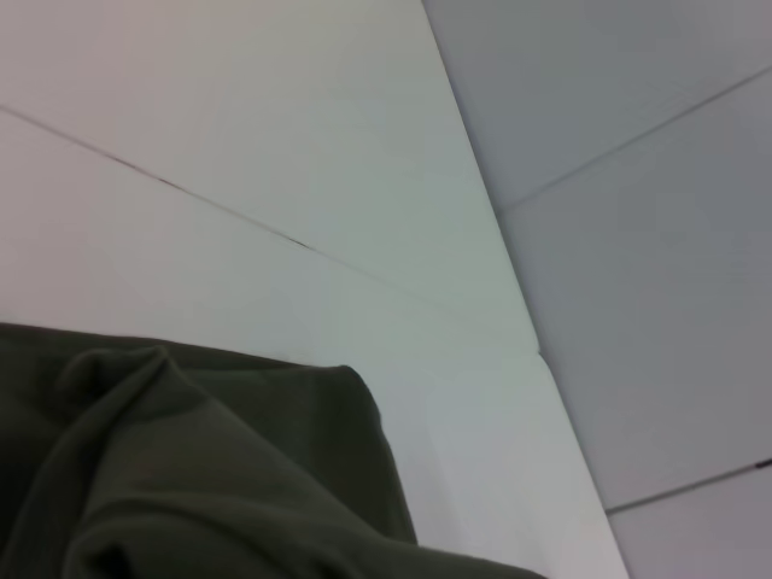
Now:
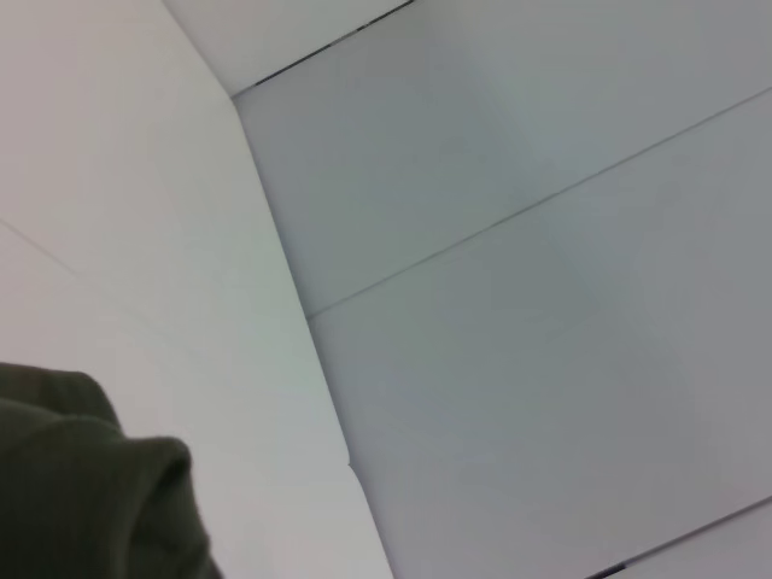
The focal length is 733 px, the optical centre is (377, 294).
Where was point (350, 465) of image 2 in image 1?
[540, 353]
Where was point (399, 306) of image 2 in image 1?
[585, 203]
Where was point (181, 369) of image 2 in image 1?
[399, 310]
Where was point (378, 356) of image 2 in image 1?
[564, 251]
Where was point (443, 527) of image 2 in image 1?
[624, 407]
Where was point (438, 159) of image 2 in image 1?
[628, 45]
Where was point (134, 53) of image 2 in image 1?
out of view
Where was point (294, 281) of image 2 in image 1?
[484, 178]
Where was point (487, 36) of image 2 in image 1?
out of view
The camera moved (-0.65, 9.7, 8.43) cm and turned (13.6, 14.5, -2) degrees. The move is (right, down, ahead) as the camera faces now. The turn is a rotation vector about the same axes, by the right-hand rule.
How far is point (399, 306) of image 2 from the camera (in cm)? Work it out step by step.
Same point in image 1: (585, 203)
Lens distortion: small
Corrected for the turn = (585, 203) rotated by (-13.6, -14.5, 2) degrees = (393, 383)
Shift in y = 383 - 306 = 77 px
Pixels from centre = 383 - 294 = 89 px
Depth = (focal length · move down - pixels from centre · move ahead) / shift = (733 · 9.7 - 89 · 8.43) / 77 = (7110.1 - 750.27) / 77 = 6359.83 / 77 = 82.6 cm
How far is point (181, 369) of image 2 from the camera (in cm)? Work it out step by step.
Same point in image 1: (399, 310)
Lens distortion: small
Corrected for the turn = (399, 310) rotated by (-13.6, -14.5, 2) degrees = (203, 489)
Shift in y = 489 - 369 = 120 px
Pixels from centre = 489 - 294 = 195 px
Depth = (focal length · move down - pixels from centre · move ahead) / shift = (733 · 9.7 - 195 · 8.43) / 120 = (7110.1 - 1643.85) / 120 = 5466.25 / 120 = 45.6 cm
